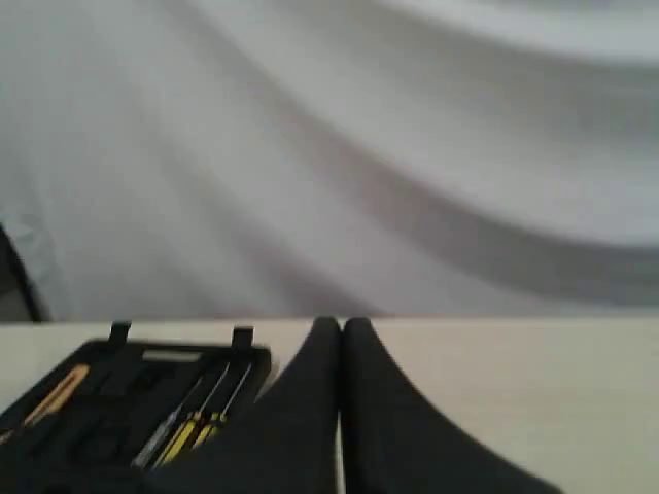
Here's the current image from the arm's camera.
[INFO] 3D dist point (653, 319) to point (568, 125): 30.5 cm
[INFO] point (463, 406) z-depth: 55.0 cm
[INFO] estimated depth of point (653, 319): 66.1 cm
[INFO] depth to point (325, 71): 80.0 cm
[INFO] lens-to-point (568, 125) distance: 78.2 cm
[INFO] point (112, 417) distance from viewpoint: 55.3 cm
